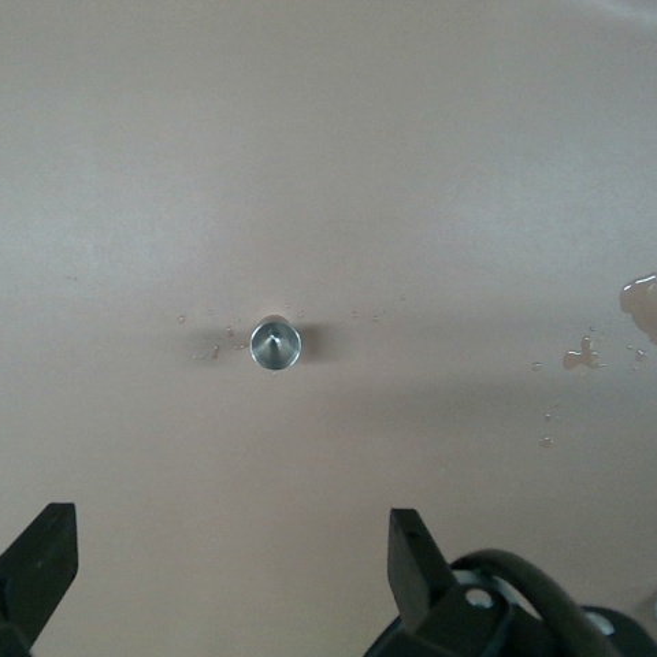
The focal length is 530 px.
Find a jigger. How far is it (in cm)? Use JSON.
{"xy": [273, 344], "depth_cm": 50.6}
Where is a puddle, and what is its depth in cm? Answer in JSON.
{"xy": [653, 308], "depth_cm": 61.2}
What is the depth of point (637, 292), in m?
0.610
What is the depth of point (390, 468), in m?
0.637
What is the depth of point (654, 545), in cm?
64.5
